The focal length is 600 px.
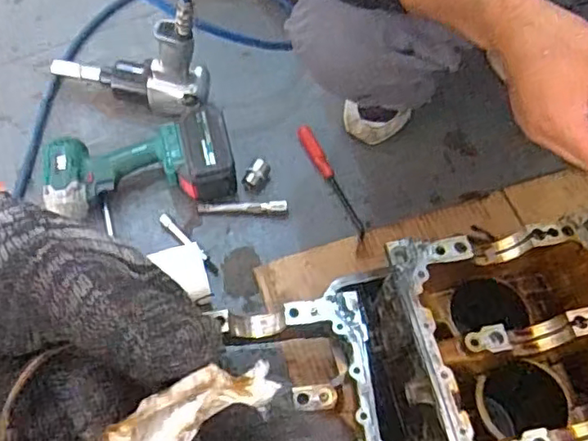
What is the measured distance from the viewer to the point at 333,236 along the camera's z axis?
850 millimetres

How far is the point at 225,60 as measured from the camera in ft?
3.360

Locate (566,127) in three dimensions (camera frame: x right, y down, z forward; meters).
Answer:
(0.192, -0.066, 0.431)

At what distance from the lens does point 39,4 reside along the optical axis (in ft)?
3.438

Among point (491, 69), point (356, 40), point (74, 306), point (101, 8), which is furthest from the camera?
point (101, 8)

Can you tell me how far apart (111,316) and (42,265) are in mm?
32

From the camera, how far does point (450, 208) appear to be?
876 millimetres

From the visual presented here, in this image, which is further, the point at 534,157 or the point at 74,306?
the point at 534,157

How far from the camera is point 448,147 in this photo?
36.46 inches

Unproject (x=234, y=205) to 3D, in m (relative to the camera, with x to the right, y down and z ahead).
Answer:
(-0.085, -0.021, 0.861)

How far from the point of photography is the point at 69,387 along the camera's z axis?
7.85 inches

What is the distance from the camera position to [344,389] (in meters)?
0.644

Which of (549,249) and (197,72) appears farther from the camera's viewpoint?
(197,72)

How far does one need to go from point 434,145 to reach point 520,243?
333 millimetres

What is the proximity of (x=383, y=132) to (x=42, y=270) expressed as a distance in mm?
775

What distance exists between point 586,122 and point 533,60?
0.057 m

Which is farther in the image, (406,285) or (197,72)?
(197,72)

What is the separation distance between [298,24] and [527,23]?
0.227m

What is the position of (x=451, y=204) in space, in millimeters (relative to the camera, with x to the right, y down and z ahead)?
(232, -23, 896)

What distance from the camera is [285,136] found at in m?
0.923

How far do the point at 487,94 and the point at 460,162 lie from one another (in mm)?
109

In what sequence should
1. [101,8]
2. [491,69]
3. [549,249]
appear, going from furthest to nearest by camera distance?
[101,8]
[491,69]
[549,249]

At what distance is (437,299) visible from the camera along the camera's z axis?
656 mm
